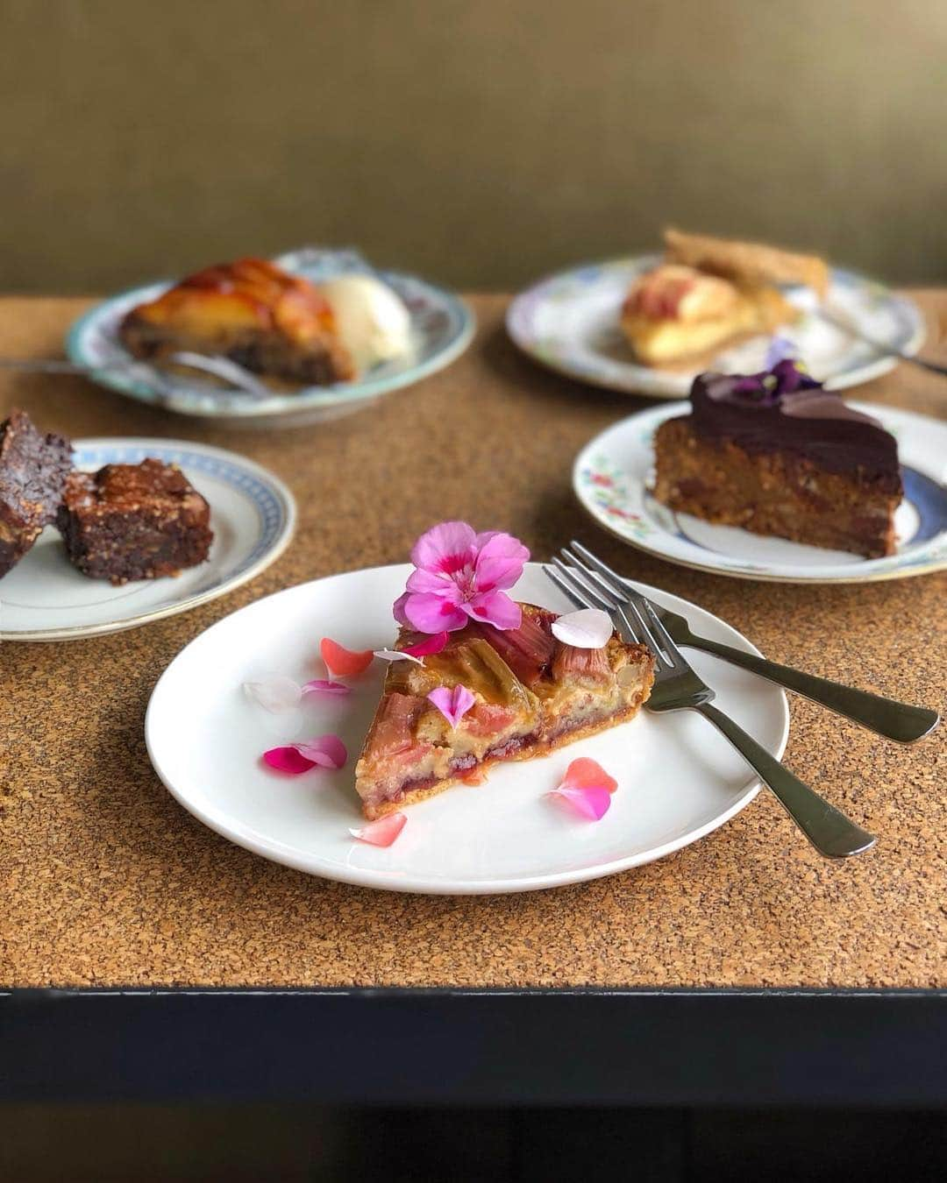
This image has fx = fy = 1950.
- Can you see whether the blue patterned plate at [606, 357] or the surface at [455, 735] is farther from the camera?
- the blue patterned plate at [606, 357]
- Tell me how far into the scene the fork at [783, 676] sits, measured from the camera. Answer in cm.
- 62.7 cm
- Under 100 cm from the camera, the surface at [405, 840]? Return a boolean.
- true
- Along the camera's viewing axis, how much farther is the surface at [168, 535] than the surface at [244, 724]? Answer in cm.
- 11.3 cm
